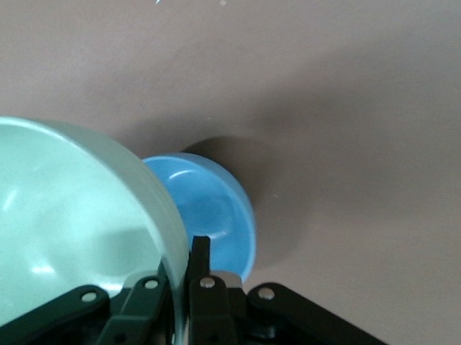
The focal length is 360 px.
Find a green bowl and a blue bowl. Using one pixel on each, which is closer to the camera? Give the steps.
Green bowl: at (35, 211), depth ≈ 18.4 cm
Blue bowl: at (212, 202), depth ≈ 30.9 cm
Depths: 18.4 < 30.9
Closer: green bowl
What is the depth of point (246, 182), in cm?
31.7
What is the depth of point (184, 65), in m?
0.31
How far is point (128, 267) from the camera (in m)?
0.18
